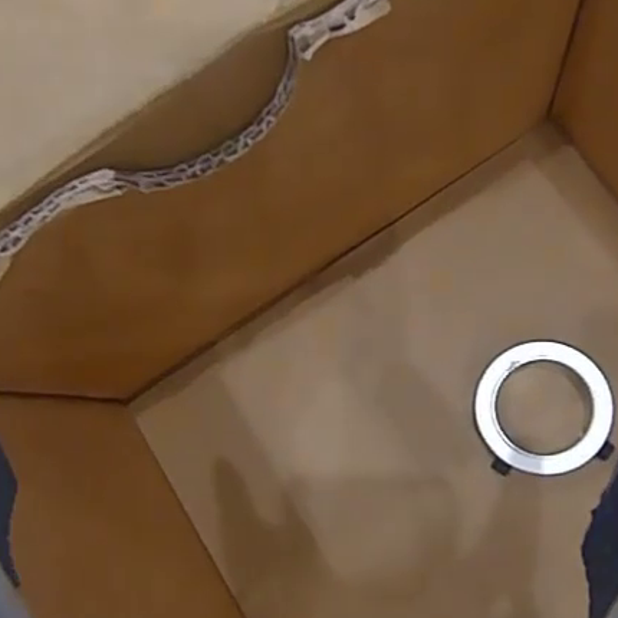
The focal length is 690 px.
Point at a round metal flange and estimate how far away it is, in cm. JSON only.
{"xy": [587, 447], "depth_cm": 24.9}
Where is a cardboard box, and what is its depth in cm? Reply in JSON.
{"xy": [268, 15], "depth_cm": 13.9}
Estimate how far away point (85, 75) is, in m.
0.144
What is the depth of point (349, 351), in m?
0.283
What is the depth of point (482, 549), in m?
0.263
